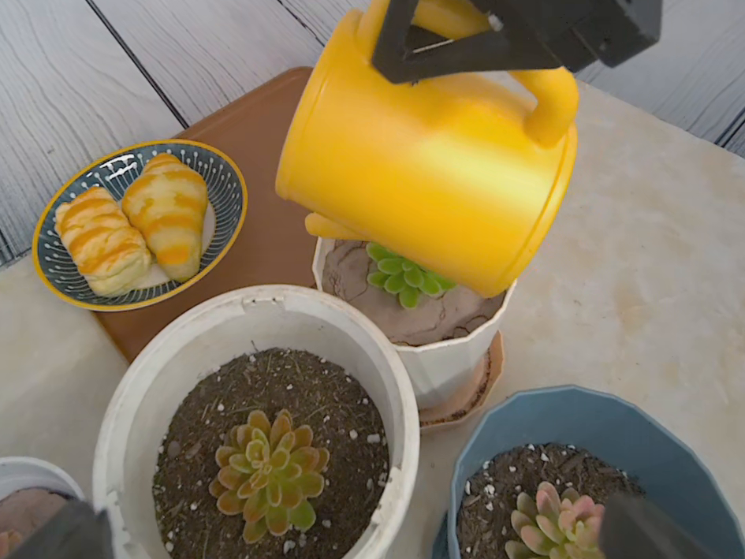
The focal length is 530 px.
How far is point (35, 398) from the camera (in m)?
0.421
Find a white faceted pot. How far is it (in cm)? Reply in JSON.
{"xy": [449, 362], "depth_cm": 33.7}
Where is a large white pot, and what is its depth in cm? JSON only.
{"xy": [120, 451], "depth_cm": 26.9}
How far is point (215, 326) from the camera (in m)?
0.309
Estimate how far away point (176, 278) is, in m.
0.463
